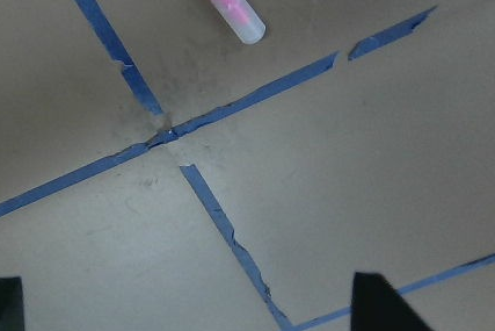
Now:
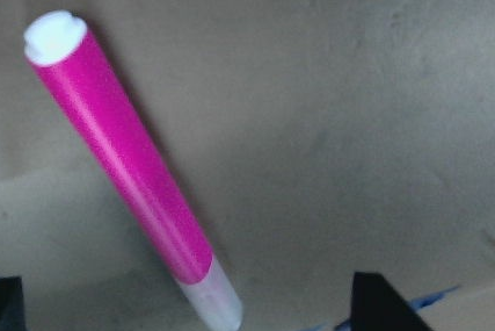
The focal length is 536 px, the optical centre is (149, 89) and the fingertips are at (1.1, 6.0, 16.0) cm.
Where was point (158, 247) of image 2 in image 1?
out of view
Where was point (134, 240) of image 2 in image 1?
out of view
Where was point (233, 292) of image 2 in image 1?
[254, 12]
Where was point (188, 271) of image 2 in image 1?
out of view
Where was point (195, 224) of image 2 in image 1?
out of view
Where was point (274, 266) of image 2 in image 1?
out of view
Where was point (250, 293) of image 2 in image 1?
[270, 20]
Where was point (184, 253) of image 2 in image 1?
out of view
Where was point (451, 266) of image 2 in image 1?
out of view
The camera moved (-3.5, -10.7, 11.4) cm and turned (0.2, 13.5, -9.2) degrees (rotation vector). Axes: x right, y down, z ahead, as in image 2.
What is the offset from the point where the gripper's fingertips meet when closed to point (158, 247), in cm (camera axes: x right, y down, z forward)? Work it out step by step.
Match in image 1: out of view, so can't triangulate
Estimated depth ≈ 16.2 cm
Right of the camera = (x − centre x) × depth ÷ focal length = (158 − 149) × 16.2 ÷ 536 = 0.3 cm
Down from the camera = (y − centre y) × depth ÷ focal length = (247 − 89) × 16.2 ÷ 536 = 4.8 cm
Offset = (right, down, depth) − fingertips = (0.3, 4.8, 16.2) − (1.1, 6.0, 16.0) = (-0.8, -1.2, 0.2) cm
Would closing now pinch that exact spot? maybe
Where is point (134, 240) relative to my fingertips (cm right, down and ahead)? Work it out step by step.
Match in image 1: out of view, so can't triangulate
Estimated depth ≈ 17.4 cm
Right of the camera = (x − centre x) × depth ÷ focal length = (134 − 149) × 17.4 ÷ 536 = -0.5 cm
Down from the camera = (y − centre y) × depth ÷ focal length = (240 − 89) × 17.4 ÷ 536 = 4.9 cm
Offset = (right, down, depth) − fingertips = (-0.5, 4.9, 17.4) − (1.1, 6.0, 16.0) = (-1.6, -1.1, 1.4) cm
Would closing now pinch that exact spot? no
